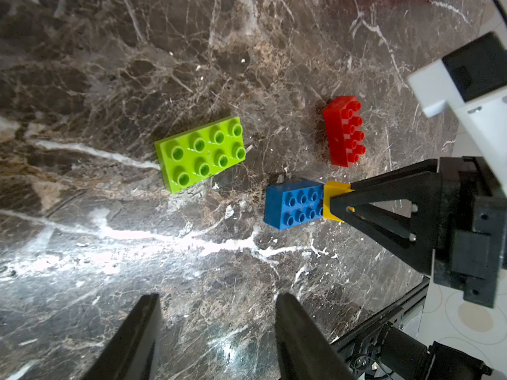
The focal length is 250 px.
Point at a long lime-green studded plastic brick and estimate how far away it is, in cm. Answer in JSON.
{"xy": [206, 149], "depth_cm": 16.9}
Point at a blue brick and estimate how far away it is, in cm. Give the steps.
Pixel: (288, 212)
Opposite edges: (290, 183), (297, 225)
Size in the image = √((297 - 290)² + (225 - 183)²) = 43 px
Real size ≈ 3.7 cm
Depth = focal length · real size / size in the image = 250 · 3.7 / 43 = 21.5 cm
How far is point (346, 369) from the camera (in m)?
0.06
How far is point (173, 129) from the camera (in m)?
0.16
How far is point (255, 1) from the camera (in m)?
0.19
